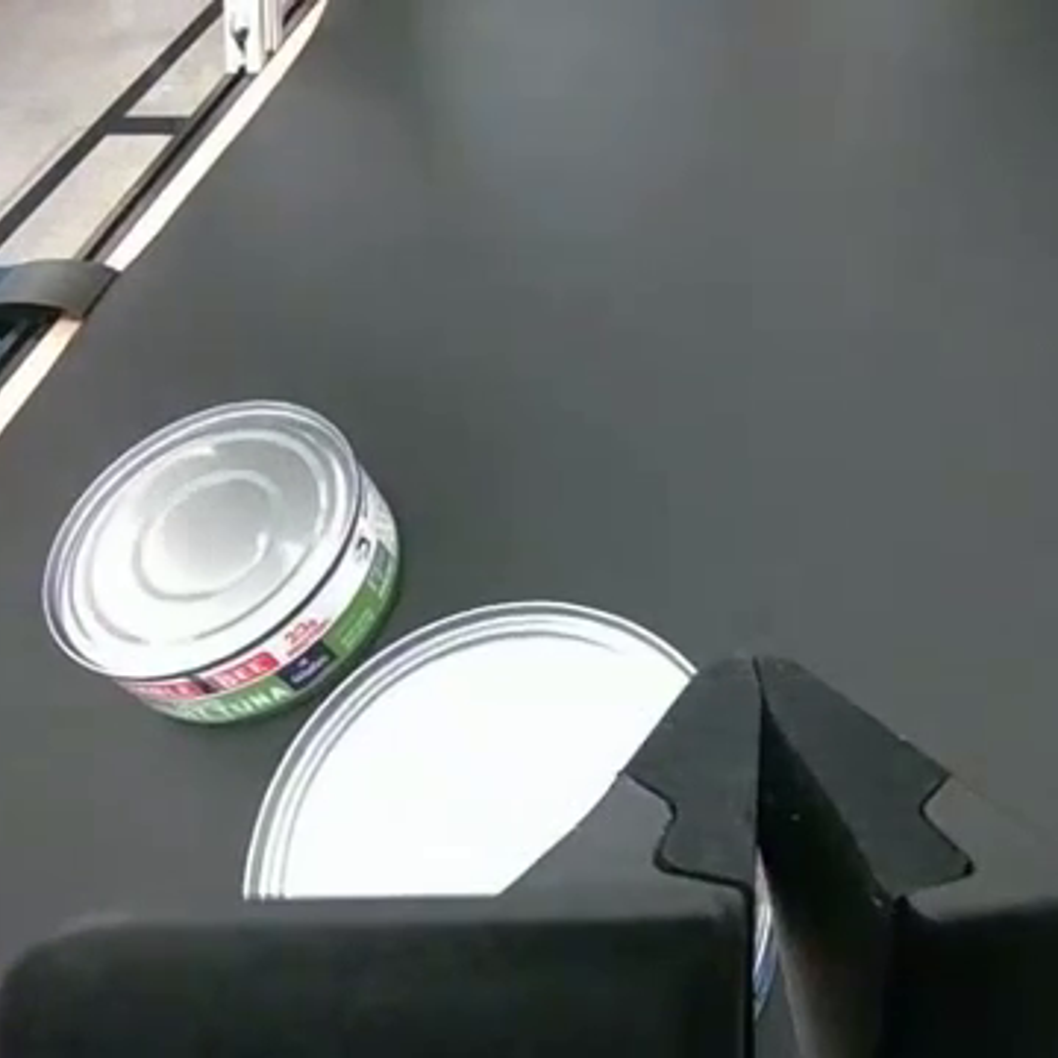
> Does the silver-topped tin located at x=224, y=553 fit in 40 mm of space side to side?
no
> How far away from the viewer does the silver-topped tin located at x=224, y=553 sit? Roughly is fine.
10 in
